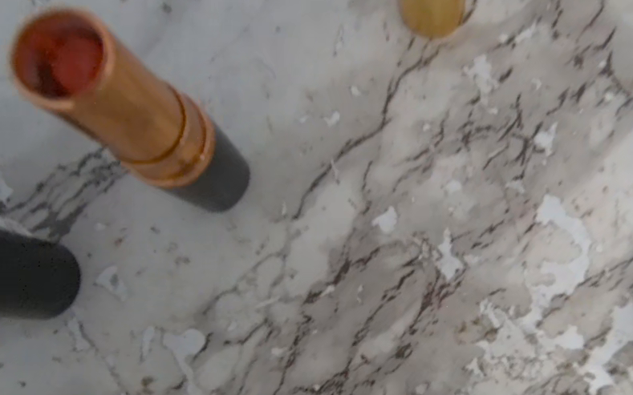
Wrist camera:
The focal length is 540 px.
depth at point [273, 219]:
15.5 centimetres.
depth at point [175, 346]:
15.2 centimetres.
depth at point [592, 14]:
15.1 centimetres.
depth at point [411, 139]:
15.2 centimetres.
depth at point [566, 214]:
14.0 centimetres.
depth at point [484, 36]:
15.5 centimetres.
